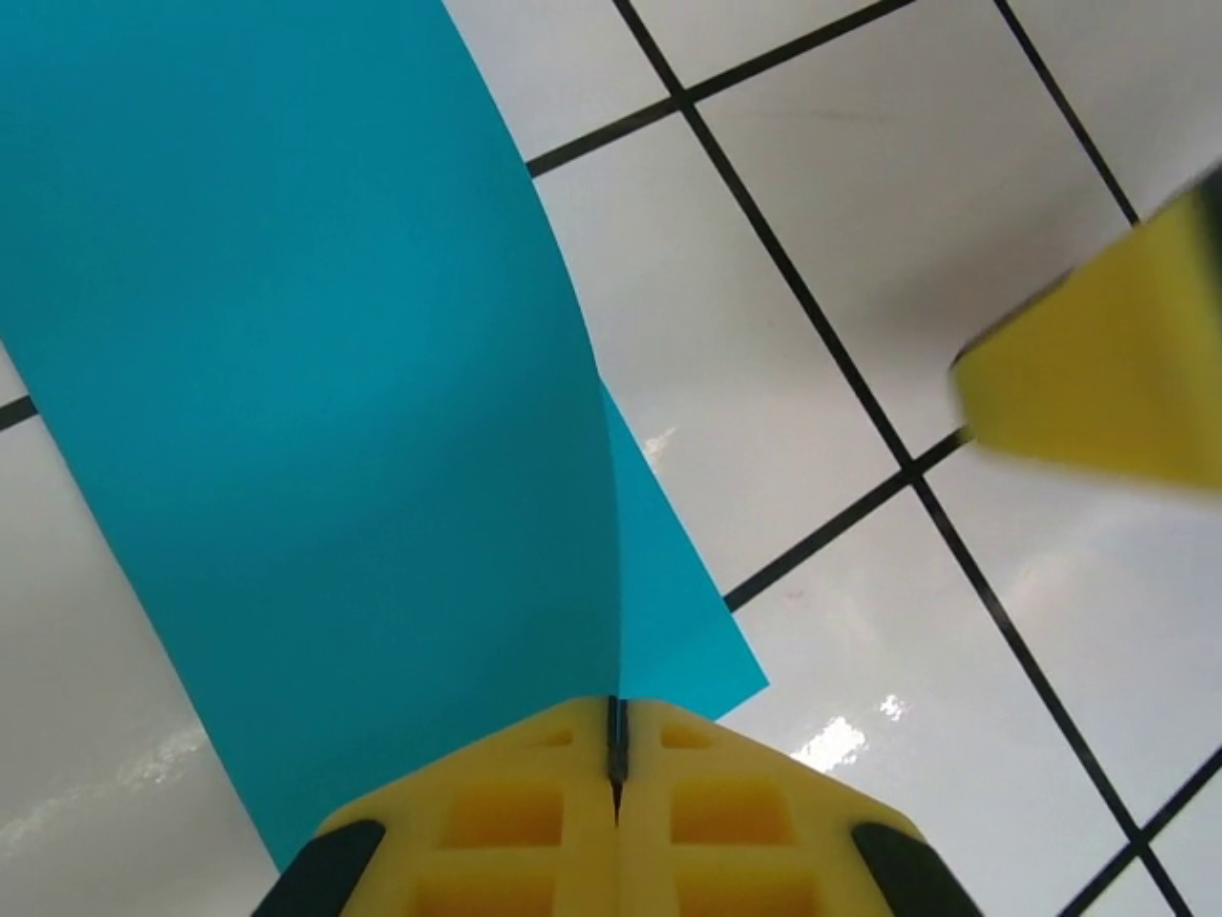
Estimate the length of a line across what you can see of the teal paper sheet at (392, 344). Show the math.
True size ≈ 9.9 cm
Opposite edges: (83, 489), (562, 265)
Size in pixels = √((562 − 83)² + (489 − 265)²) = 529 px
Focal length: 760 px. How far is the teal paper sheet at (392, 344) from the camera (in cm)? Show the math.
Distance from the camera = focal length × true size / size in pixels = 760 × 9.9 / 529 = 14.2 cm
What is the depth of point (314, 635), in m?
0.137
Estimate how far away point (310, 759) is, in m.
0.134
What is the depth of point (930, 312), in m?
0.180
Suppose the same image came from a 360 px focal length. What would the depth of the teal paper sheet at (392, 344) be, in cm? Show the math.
Distance from the camera = focal length × true size / size in pixels = 360 × 9.9 / 529 = 6.7 cm
